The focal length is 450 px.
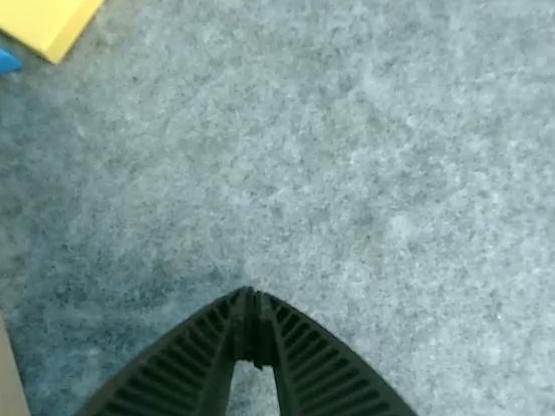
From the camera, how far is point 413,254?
0.444ft

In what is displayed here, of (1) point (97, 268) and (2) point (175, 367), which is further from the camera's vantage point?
(1) point (97, 268)

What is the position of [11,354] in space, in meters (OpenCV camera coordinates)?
(-0.080, 0.044, 0.138)

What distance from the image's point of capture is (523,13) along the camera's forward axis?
0.145m

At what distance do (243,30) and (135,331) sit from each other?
10.1 centimetres

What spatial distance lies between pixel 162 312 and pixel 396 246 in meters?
0.074

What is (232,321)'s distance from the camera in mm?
108

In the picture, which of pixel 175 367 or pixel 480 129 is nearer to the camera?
pixel 175 367

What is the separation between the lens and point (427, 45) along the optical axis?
145 millimetres

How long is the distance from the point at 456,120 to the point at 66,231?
12.6 centimetres

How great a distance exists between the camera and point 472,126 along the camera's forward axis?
5.52 inches

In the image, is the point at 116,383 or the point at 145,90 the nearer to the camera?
the point at 116,383

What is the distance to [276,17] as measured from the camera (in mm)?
149

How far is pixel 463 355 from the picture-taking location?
0.130 m

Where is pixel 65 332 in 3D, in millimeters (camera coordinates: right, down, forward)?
(-64, 38, 138)

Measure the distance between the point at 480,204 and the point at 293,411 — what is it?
8.8 centimetres

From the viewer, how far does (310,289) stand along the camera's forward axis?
0.445 feet

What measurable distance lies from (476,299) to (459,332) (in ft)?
0.036

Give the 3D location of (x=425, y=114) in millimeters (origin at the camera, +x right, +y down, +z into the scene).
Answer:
(46, -29, 142)

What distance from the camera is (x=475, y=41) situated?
144 millimetres
